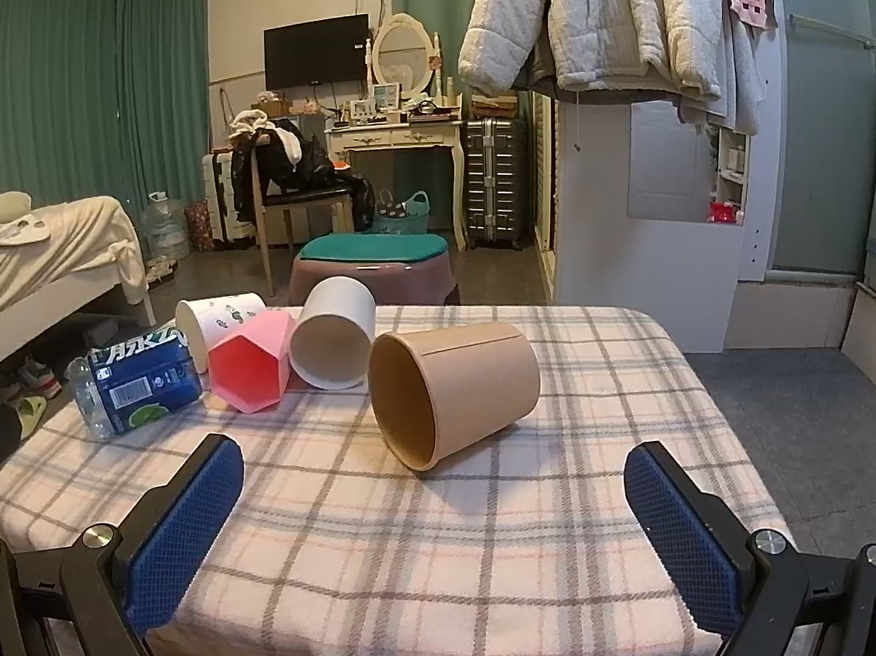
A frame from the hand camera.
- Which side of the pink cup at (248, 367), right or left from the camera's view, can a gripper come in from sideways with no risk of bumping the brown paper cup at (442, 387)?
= left
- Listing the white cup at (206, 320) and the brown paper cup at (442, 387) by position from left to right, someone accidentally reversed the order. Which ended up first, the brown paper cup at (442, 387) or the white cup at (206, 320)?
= the brown paper cup
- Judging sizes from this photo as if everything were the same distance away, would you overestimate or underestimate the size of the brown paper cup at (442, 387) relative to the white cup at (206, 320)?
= overestimate
